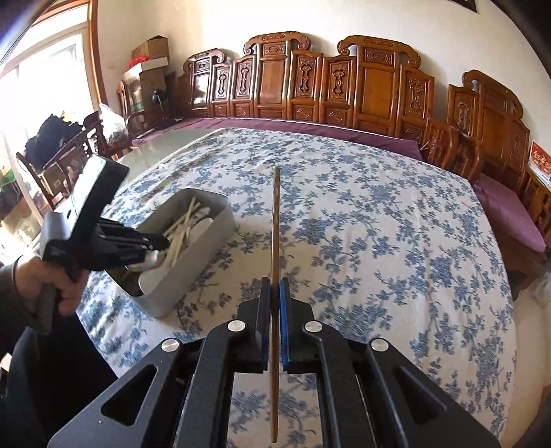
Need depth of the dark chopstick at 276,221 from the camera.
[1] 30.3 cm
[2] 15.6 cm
2
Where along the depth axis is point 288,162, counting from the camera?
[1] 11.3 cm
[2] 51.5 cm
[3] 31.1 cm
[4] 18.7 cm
2
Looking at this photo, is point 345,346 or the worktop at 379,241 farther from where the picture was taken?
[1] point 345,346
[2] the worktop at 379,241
2
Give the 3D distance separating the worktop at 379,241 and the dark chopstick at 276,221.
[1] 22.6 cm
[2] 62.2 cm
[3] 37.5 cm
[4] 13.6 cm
1
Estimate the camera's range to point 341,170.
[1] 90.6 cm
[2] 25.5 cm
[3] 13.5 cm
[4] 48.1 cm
4
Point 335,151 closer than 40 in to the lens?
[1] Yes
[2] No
1
